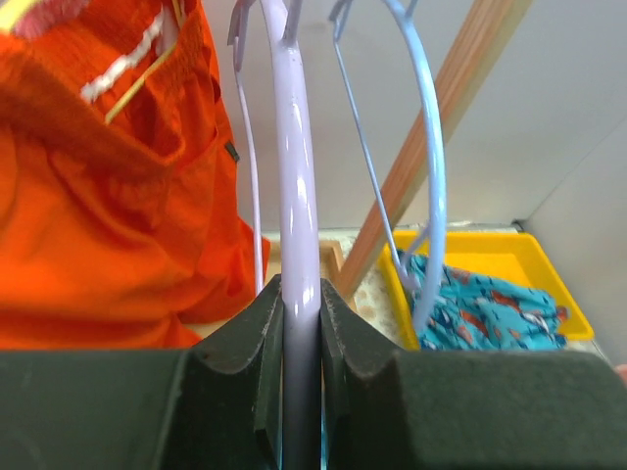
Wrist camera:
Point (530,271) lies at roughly 83.6 centimetres from the camera.
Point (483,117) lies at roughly 68.6 centimetres from the camera.
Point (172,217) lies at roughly 46.2 centimetres from the camera.
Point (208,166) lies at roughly 47.4 centimetres from the camera.
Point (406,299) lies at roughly 66.8 centimetres from the camera.
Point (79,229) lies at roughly 30.2 centimetres from the camera.
